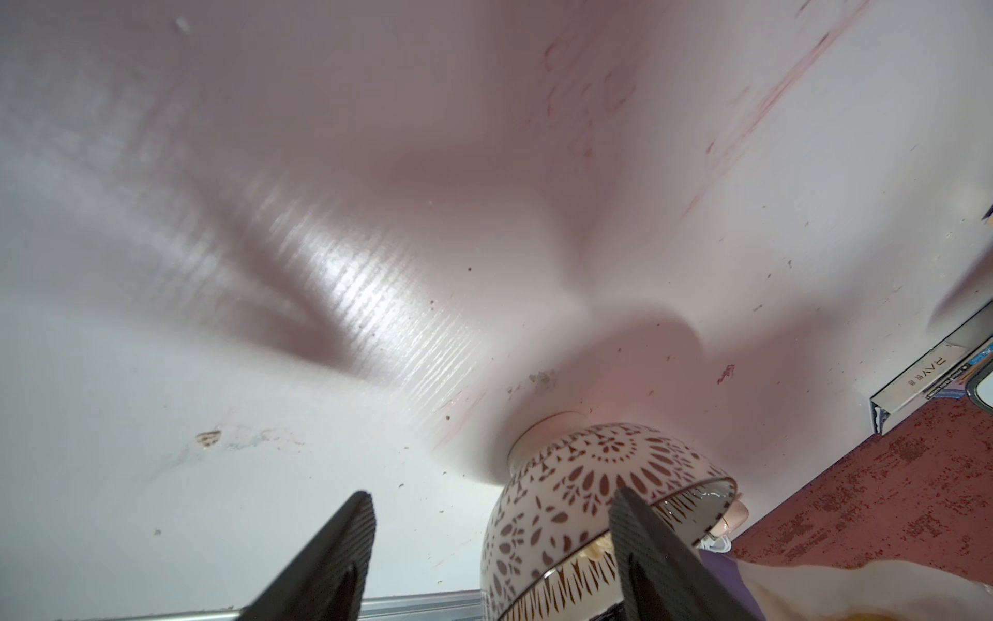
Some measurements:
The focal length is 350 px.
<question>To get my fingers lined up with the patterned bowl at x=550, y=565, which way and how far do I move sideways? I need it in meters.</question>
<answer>Looks like 0.017 meters to the right.</answer>
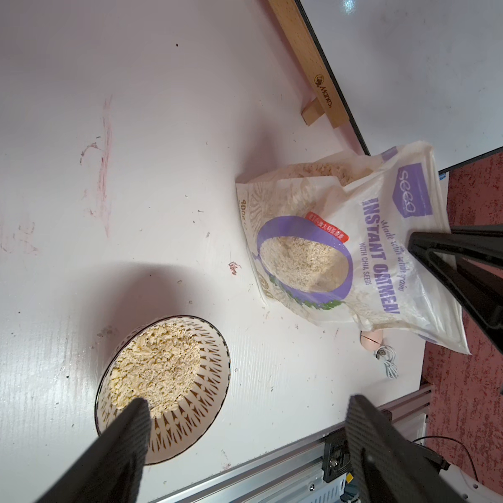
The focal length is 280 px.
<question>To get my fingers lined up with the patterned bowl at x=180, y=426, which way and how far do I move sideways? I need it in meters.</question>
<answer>Looks like 0.063 meters to the left.</answer>
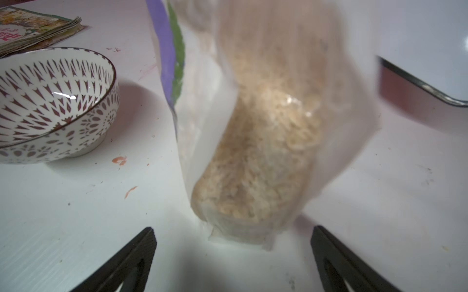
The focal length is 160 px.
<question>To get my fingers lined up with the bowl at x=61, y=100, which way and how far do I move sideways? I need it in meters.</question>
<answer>Looks like 0.187 meters to the left.</answer>
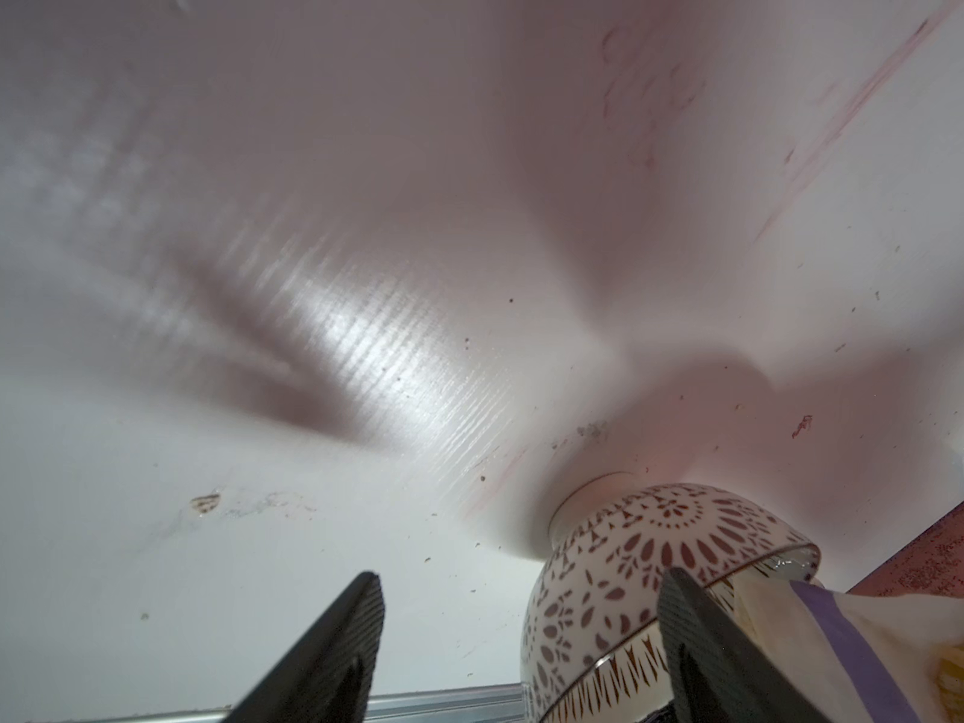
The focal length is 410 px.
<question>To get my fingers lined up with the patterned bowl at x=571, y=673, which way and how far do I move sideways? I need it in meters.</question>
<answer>Looks like 0.013 meters to the right.</answer>
